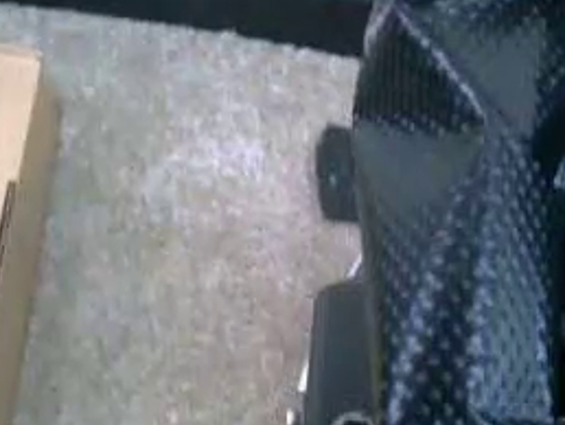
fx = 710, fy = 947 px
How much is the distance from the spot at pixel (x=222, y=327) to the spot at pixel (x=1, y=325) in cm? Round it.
13

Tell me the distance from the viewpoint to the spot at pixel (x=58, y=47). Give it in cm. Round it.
52

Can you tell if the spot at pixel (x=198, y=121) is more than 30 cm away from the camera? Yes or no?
Yes

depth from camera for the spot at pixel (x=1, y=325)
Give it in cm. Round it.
39

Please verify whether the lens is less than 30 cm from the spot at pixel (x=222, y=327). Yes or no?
No

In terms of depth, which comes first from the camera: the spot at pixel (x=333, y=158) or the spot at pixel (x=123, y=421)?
spot at pixel (x=123, y=421)

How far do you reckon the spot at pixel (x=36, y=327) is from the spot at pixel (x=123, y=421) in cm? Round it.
7

